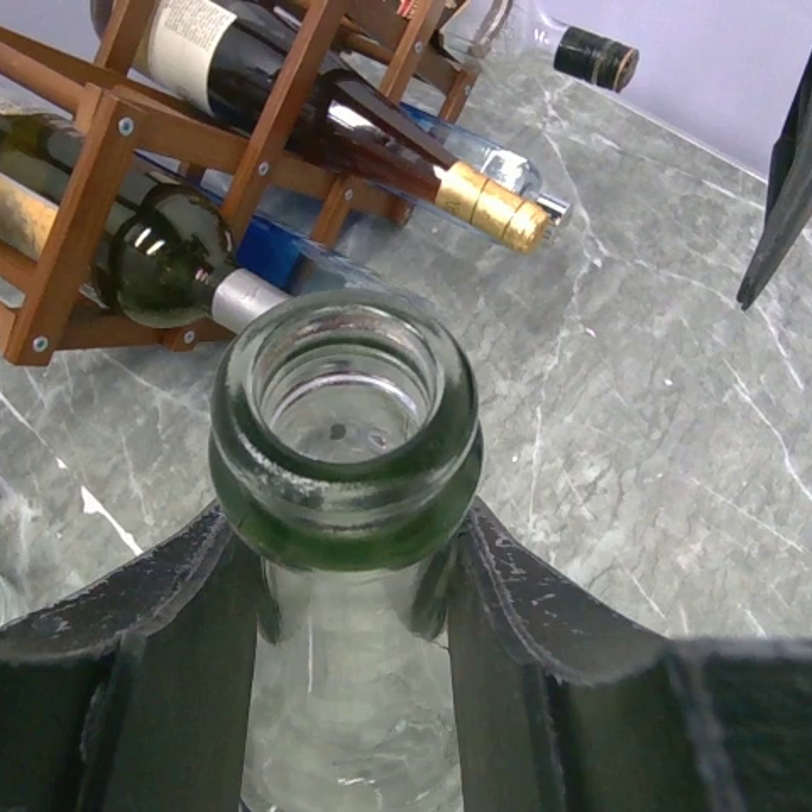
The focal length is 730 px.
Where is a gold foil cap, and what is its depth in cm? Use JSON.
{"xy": [511, 219], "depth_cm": 41.5}
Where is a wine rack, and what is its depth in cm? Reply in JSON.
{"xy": [132, 117], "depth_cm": 30.8}
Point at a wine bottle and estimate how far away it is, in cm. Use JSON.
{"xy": [217, 43], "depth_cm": 43.3}
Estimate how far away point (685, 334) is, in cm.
55.1
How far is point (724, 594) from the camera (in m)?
0.438
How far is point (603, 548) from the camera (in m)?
0.451
